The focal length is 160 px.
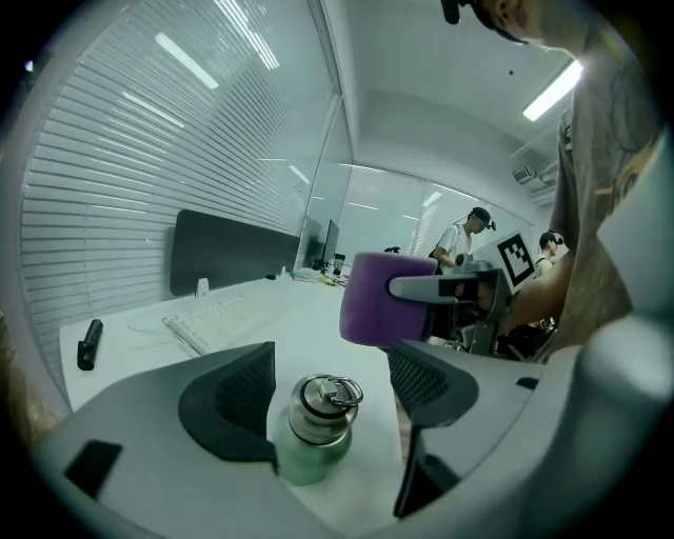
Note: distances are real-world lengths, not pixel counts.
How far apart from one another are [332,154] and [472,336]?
63.26 inches

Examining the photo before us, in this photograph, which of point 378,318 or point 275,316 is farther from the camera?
point 275,316

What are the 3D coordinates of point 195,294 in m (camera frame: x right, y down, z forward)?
(-0.433, 0.083, 0.392)

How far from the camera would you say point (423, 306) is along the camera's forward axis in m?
0.174

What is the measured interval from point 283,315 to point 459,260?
467 mm

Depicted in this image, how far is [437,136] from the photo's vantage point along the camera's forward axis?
1.946m

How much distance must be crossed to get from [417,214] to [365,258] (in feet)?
8.013

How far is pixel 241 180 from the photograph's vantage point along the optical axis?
1.645ft

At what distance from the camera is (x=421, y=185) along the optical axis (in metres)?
2.140

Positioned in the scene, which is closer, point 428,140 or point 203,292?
point 203,292

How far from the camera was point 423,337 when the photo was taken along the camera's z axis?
0.178 meters

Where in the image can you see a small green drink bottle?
[317,435]

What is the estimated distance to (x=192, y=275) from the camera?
369 millimetres

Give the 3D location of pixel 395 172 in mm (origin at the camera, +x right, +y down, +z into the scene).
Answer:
(924, -1488, 2180)

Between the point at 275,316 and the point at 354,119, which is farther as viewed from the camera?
the point at 354,119

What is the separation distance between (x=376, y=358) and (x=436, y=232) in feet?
7.901

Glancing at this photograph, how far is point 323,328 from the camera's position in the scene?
0.453 metres

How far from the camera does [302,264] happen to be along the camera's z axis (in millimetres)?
1301
